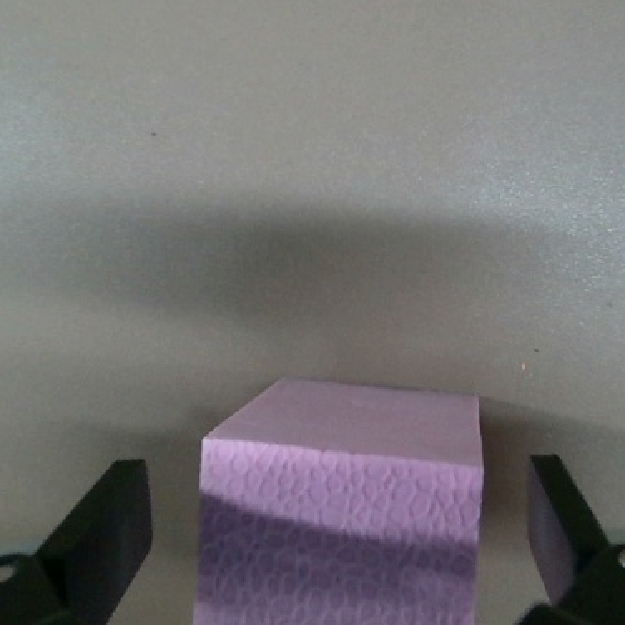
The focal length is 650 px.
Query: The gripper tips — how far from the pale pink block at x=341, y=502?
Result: 2.9 centimetres
